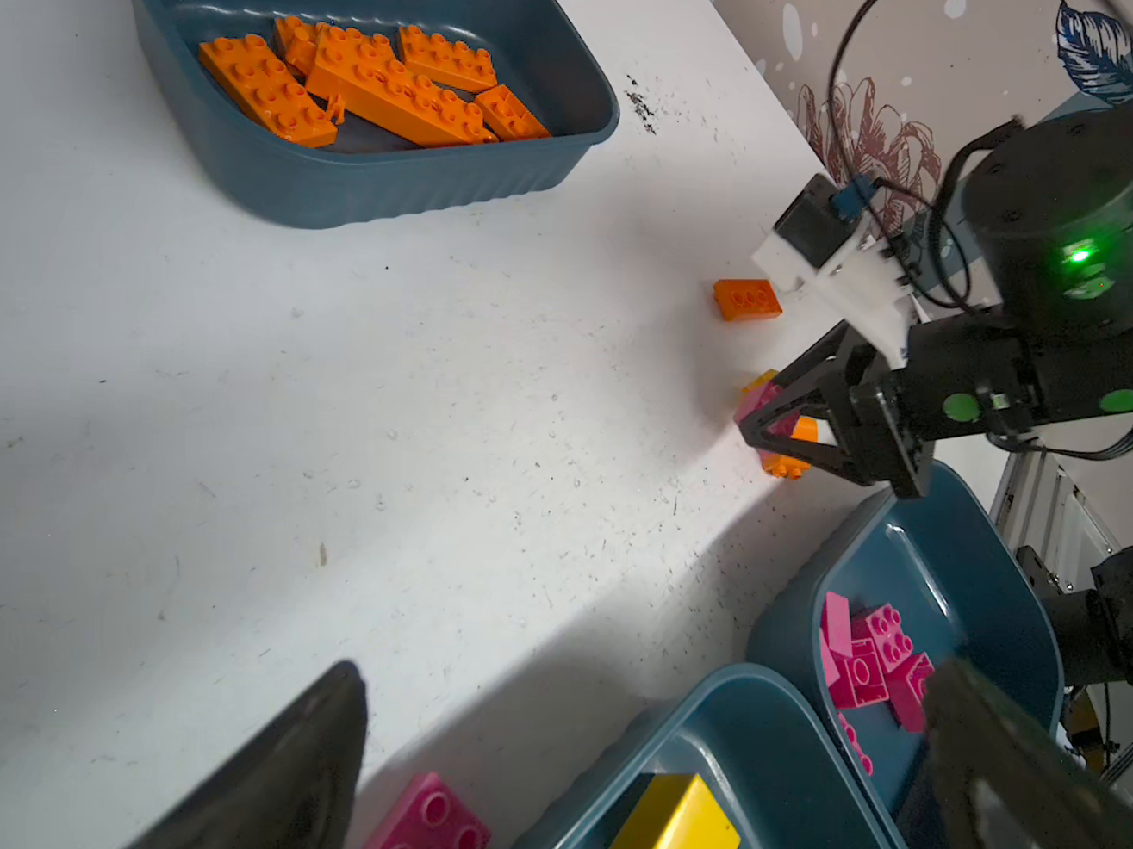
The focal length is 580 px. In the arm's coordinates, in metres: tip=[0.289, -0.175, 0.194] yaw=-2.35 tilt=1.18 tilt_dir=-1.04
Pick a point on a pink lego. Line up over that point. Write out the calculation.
Pink lego: at (427, 841)
Going straight down, the gripper lands at: (374, 764)
Error right in the image: about 0.018 m
Error up in the image: about -0.021 m
Image right, in the arm's axes = (cos(yaw), sin(yaw)) = (cos(-2.35), sin(-2.35)) = (-0.703, -0.711)
Image up, in the arm's axes = (-sin(yaw), cos(yaw)) = (0.711, -0.703)
Move = error right * image right + error up * image up = 0.018 * (-0.703, -0.711) + (-0.021) * (0.711, -0.703) = (-0.028, 0.002) m
Target = tip + move = (0.289, -0.175) + (-0.028, 0.002) = (0.261, -0.173) m
Distance to move = sqrt((-0.028)^2 + 0.002^2) = 0.028 m
Lined up before moving (within 0.02 m)? 0.028 >= 0.02, so no
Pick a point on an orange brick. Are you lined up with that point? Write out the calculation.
Orange brick: at (456, 66)
Going straight down, the gripper lands at: (374, 764)
Error right in the image: about -0.049 m, ignoring height (the point only appears right of the landing spot because of the viewpoint)
Error up in the image: about 0.368 m
Image right, in the arm's axes = (cos(yaw), sin(yaw)) = (cos(-2.35), sin(-2.35)) = (-0.703, -0.711)
Image up, in the arm's axes = (-sin(yaw), cos(yaw)) = (0.711, -0.703)
Move = error right * image right + error up * image up = -0.049 * (-0.703, -0.711) + 0.368 * (0.711, -0.703) = (0.296, -0.224) m
Target = tip + move = (0.289, -0.175) + (0.296, -0.224) = (0.585, -0.399) m
Distance to move = sqrt(0.296^2 + (-0.224)^2) = 0.371 m
Lined up (within 0.02 m)? 0.371 >= 0.02, so no
